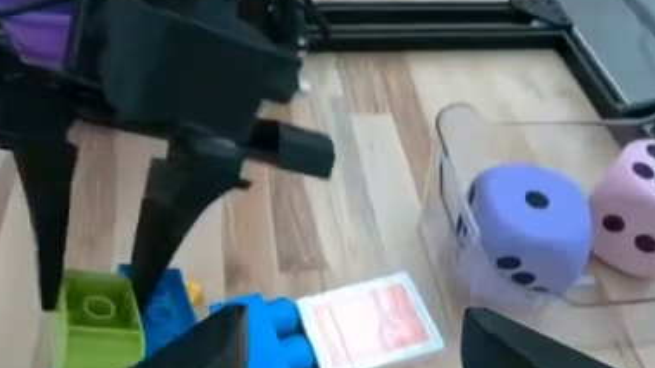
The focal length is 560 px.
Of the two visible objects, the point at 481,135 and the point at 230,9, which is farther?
the point at 481,135

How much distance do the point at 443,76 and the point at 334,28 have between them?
13.5cm

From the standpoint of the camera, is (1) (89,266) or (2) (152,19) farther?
(1) (89,266)

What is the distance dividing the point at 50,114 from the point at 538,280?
334 mm

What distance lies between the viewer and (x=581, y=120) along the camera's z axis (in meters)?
0.610

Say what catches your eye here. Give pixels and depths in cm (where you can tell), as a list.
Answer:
- pink die (654,215): 42.6 cm
- clear box (583,215)
- pink-white card (374,325): 39.5 cm
- purple die (529,228): 38.4 cm

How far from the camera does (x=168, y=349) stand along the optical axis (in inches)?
3.18

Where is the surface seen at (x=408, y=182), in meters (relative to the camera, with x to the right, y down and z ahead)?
(0.074, -0.001, 0.522)

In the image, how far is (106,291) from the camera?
0.239m

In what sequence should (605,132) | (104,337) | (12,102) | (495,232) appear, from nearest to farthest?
1. (12,102)
2. (104,337)
3. (495,232)
4. (605,132)

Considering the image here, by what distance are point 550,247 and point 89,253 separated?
0.344 meters

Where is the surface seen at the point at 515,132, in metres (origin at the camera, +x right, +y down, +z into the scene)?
(0.151, -0.041, 0.464)

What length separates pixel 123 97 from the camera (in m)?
0.171

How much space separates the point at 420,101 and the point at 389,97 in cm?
3.3

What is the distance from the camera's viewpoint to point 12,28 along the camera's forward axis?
1.387 ft

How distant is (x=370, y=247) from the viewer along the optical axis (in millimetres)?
465

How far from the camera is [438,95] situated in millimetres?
612

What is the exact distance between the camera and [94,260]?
43.0cm
